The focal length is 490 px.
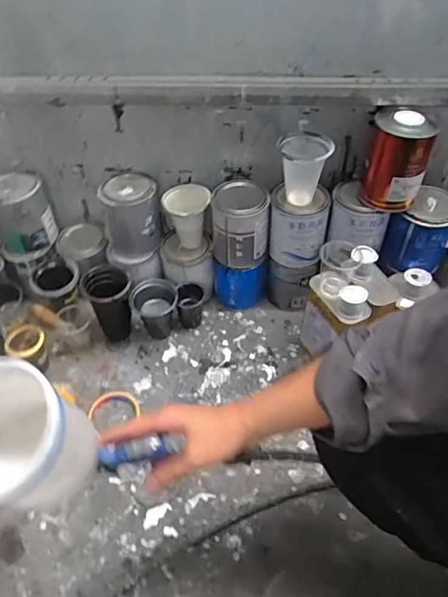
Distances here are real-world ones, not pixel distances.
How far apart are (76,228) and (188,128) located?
32.9cm

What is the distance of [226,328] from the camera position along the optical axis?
103.2cm

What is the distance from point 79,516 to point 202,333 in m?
0.41

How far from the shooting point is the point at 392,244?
2.944ft

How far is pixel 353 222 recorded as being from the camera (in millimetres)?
875

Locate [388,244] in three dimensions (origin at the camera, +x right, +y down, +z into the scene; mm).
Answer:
(302, -100, 897)

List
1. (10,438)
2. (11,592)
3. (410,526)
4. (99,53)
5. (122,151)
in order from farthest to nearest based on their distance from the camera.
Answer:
1. (122,151)
2. (99,53)
3. (11,592)
4. (410,526)
5. (10,438)

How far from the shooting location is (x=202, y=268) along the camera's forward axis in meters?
1.00

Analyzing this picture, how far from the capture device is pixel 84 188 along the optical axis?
1.01m

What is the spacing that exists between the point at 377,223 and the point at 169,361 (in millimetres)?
475

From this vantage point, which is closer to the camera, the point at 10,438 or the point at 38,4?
the point at 10,438

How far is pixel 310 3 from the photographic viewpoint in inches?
26.14

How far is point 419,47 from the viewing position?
822 mm

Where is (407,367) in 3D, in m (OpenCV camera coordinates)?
(0.167, 0.062, 0.450)

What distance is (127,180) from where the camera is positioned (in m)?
0.93

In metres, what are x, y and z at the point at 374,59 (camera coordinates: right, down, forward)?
(0.262, -0.416, 0.839)

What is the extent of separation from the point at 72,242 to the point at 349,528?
2.377 ft

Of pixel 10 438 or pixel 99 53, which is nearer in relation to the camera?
pixel 10 438

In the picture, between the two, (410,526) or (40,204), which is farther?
(40,204)

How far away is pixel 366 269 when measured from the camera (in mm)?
858

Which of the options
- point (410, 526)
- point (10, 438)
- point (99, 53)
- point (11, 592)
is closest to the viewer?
point (10, 438)

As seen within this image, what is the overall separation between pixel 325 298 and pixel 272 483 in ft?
1.04

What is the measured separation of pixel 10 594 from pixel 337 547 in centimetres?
48.3
